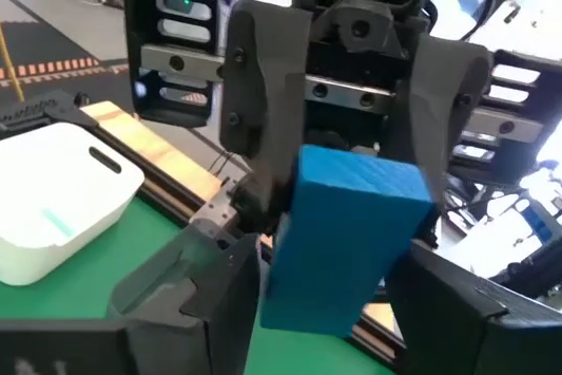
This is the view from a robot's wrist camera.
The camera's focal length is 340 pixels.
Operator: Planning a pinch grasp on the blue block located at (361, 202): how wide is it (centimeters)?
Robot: The blue block located at (361, 202): about 3 centimeters.
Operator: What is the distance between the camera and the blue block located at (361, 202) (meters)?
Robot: 0.08 meters.
